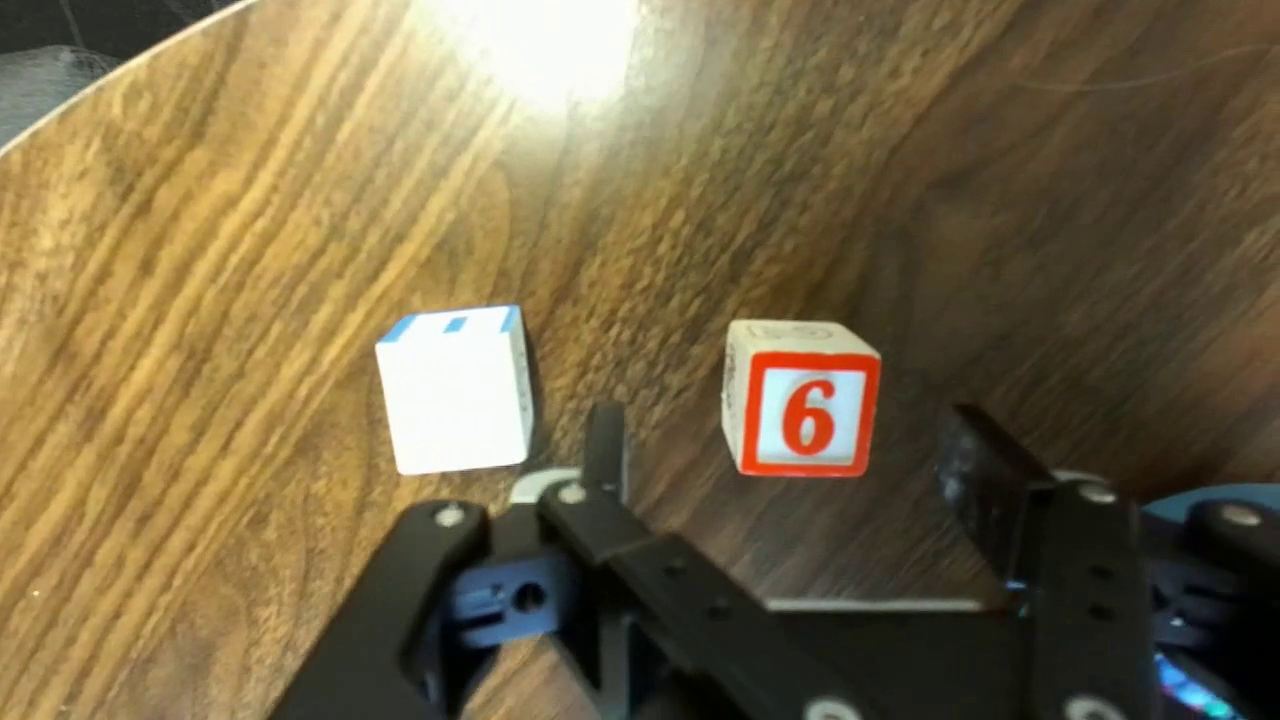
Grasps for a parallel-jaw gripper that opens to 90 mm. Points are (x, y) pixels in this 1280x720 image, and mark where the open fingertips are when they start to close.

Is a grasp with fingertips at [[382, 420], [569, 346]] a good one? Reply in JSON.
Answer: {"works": true}

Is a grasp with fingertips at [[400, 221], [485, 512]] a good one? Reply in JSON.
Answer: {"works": true}

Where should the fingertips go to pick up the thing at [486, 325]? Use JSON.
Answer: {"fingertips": [[367, 385], [574, 361]]}

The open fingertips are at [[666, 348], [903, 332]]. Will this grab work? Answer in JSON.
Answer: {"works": true}

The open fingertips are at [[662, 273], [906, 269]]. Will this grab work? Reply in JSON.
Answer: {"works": false, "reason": "slips"}

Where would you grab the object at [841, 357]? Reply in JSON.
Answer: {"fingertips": [[682, 377], [880, 381]]}

